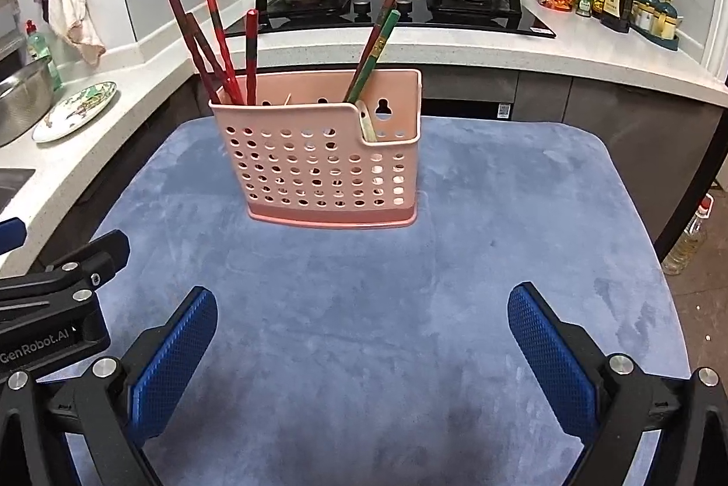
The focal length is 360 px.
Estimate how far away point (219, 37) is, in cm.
31.2
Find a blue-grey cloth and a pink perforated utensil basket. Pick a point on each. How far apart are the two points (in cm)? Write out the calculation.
Blue-grey cloth: at (361, 293), depth: about 31.4 cm
Pink perforated utensil basket: at (326, 170), depth: about 32.2 cm
Gap across the image: about 11.4 cm
Depth gap = 32.2 - 31.4 = 0.8 cm
Straight-line distance = sqrt(gap across the image^2 + depth gap^2) = sqrt(11.4^2 + 0.8^2) = 11.4 cm
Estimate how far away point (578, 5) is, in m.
0.826
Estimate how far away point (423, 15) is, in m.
0.733
